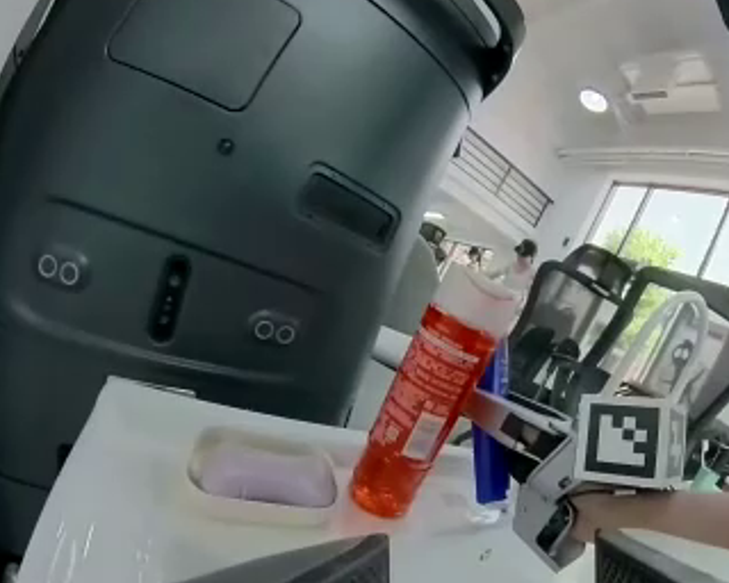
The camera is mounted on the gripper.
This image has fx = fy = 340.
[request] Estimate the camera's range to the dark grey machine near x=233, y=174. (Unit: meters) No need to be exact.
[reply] 0.3 m, roughly.
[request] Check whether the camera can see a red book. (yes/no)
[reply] no
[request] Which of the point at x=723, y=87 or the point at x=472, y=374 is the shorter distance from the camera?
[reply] The point at x=472, y=374 is the nearer one.
